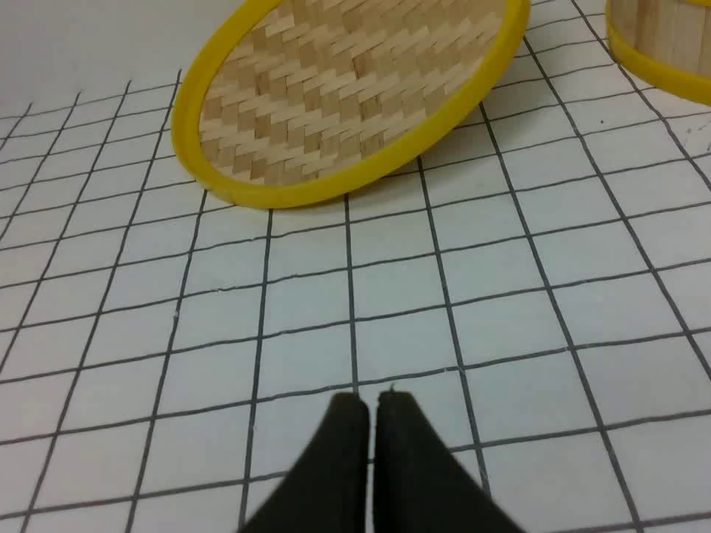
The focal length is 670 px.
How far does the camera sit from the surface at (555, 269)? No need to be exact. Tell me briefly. Roughly 13 inches.
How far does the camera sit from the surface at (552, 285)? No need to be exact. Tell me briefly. Roughly 12 inches.
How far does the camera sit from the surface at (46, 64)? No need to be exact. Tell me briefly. Roughly 23 inches.
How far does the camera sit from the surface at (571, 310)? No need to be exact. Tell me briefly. Roughly 12 inches.
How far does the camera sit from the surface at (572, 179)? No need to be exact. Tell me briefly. Roughly 15 inches.
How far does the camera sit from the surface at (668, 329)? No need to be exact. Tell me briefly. Roughly 11 inches.
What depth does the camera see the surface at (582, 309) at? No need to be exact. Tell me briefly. It's roughly 12 inches from the lens.
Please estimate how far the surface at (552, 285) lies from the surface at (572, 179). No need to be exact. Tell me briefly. Roughly 3 inches.
